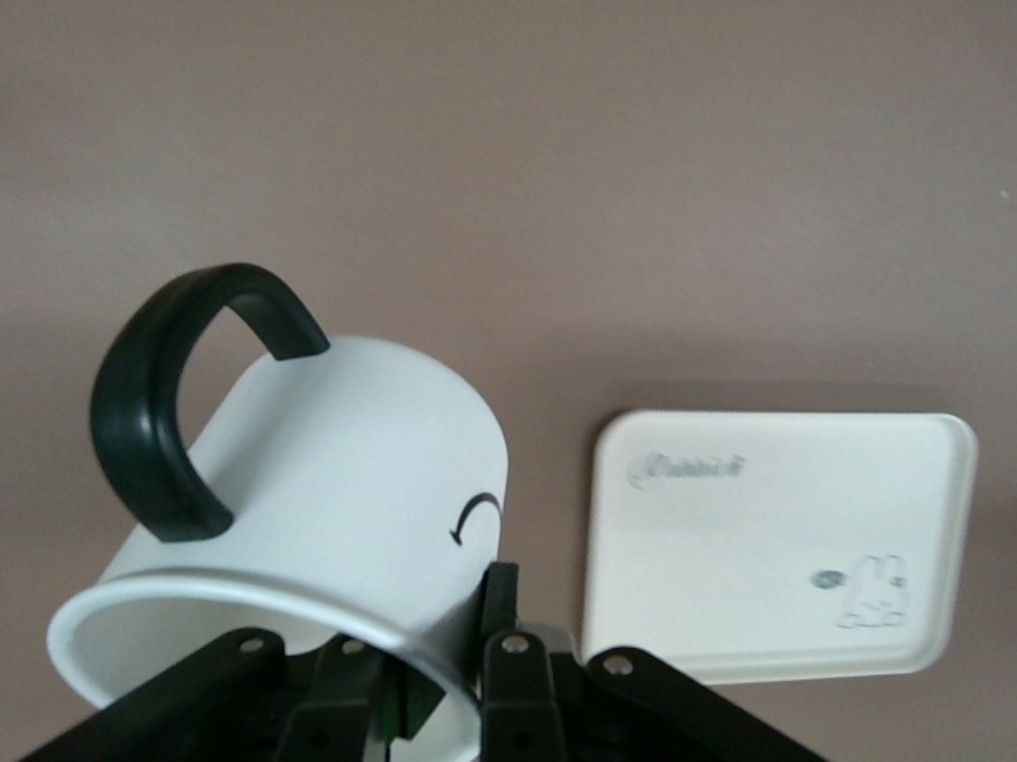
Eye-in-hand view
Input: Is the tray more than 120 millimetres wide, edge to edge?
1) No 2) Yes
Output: 2
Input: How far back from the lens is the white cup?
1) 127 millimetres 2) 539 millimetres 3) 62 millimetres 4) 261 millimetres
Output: 1
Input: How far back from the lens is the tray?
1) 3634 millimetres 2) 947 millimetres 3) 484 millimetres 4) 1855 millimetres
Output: 3
